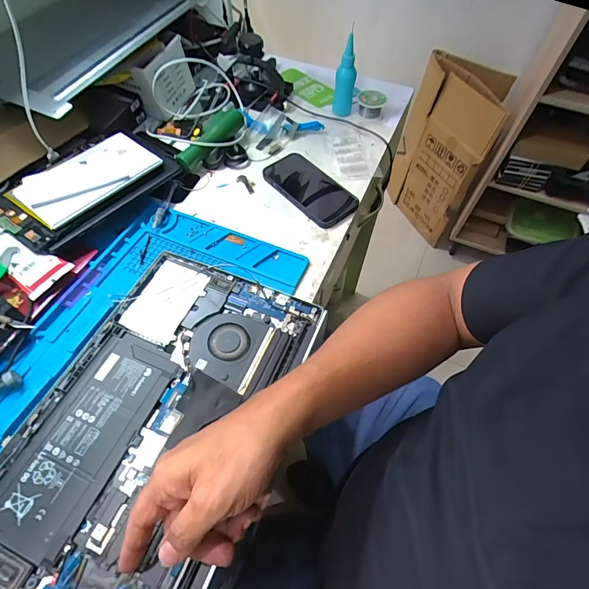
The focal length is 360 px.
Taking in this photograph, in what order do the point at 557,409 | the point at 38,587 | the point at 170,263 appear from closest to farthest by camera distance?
the point at 557,409, the point at 38,587, the point at 170,263

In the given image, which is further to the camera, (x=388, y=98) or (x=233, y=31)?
(x=233, y=31)

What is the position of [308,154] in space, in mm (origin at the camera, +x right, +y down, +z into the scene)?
(22, -229, 587)

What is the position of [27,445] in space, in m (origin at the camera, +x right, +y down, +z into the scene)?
(-0.256, 0.144, 0.344)

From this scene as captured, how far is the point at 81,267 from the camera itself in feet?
1.53

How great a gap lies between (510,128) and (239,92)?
2.515ft

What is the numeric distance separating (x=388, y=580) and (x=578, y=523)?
14.1cm

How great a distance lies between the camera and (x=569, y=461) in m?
0.19

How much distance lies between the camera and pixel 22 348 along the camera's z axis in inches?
15.97

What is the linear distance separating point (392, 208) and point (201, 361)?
53.19 inches

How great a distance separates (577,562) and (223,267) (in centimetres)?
39.9

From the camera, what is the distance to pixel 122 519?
1.024 feet

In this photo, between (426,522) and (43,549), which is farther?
(43,549)

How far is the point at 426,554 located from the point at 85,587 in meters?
0.27

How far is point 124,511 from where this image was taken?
0.32 metres

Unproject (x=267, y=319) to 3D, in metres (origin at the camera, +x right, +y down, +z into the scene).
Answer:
(-0.031, 0.029, 0.419)

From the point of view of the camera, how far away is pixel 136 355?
15.39 inches

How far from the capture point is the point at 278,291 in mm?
442

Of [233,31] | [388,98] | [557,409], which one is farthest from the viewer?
[233,31]

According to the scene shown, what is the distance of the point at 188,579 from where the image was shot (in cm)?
29.2

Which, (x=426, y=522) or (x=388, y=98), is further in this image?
(x=388, y=98)

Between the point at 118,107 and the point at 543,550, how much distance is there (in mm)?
789

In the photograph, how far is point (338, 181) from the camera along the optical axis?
55.7 cm
